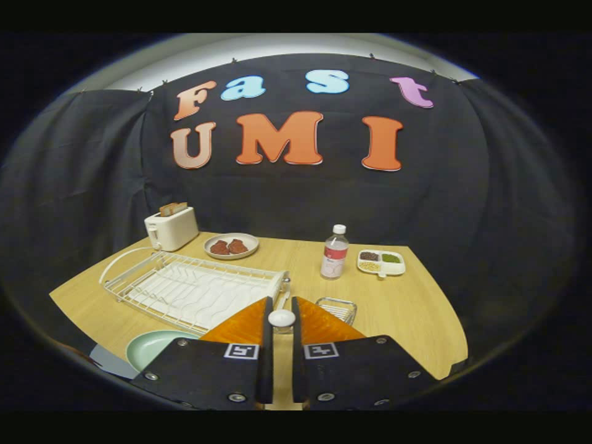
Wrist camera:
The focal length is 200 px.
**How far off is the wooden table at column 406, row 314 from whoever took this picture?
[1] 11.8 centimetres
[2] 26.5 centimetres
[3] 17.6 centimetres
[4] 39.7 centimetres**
4

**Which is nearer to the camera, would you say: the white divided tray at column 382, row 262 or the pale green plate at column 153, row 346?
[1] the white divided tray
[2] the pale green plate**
2

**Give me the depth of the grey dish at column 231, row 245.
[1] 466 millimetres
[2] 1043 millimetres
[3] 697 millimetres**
3

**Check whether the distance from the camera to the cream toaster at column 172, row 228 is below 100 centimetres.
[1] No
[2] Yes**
2

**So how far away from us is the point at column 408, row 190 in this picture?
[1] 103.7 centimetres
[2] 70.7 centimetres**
2

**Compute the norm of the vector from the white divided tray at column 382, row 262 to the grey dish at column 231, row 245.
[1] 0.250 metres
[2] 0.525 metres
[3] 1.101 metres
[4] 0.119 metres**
2

